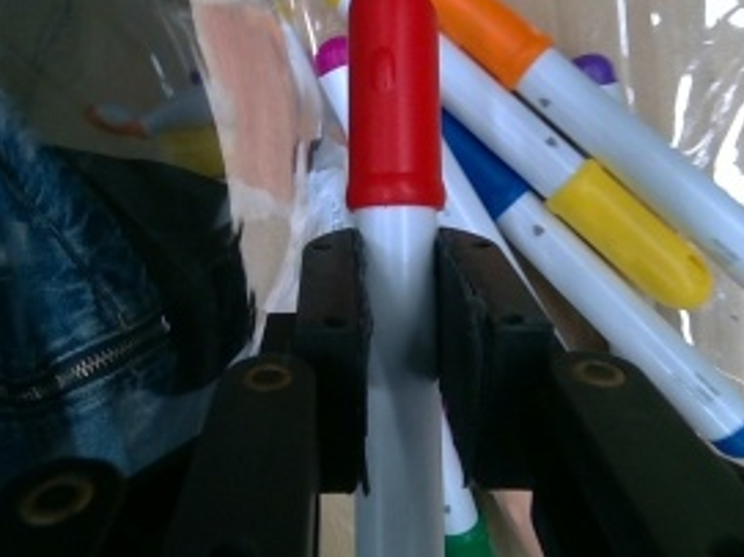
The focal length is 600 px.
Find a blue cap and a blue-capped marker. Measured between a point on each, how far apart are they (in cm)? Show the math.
Blue cap: at (498, 185), depth ≈ 16.5 cm
Blue-capped marker: at (646, 341), depth ≈ 15.8 cm
Gap in the image plane ≈ 5.6 cm
Depth gap = 16.5 - 15.8 = 0.7 cm
Distance = √(gap in the image plane² + depth gap²) = √(5.6² + 0.7²) = 5.6 cm
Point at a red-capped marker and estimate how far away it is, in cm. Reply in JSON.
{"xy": [413, 481], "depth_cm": 8.5}
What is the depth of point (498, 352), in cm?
7.0
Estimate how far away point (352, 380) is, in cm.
7.2
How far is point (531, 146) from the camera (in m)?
0.158
